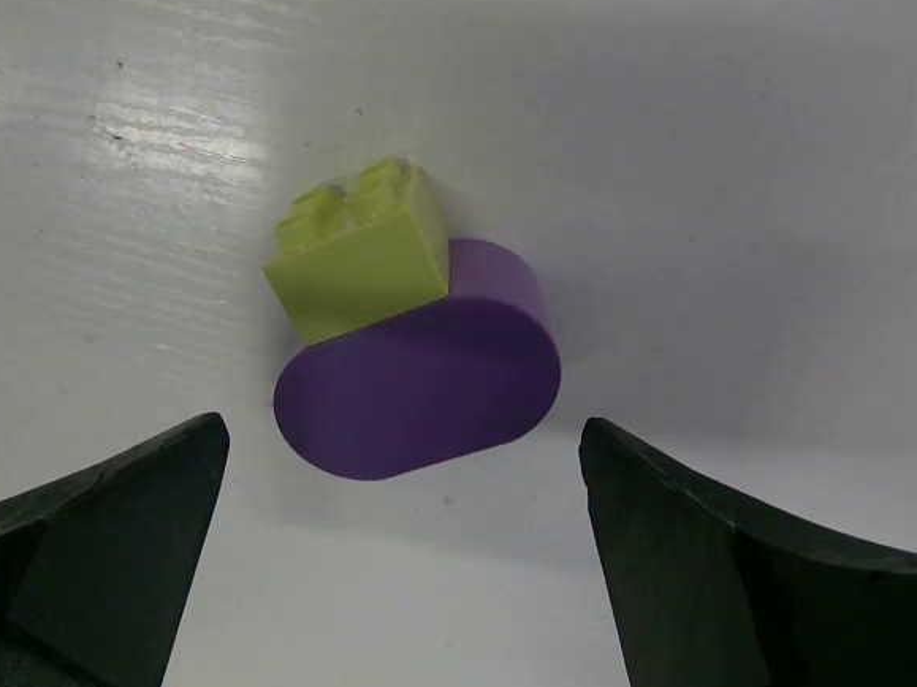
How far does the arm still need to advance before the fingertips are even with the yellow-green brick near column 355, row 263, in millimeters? 8
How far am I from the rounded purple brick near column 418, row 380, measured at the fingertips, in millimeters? 23
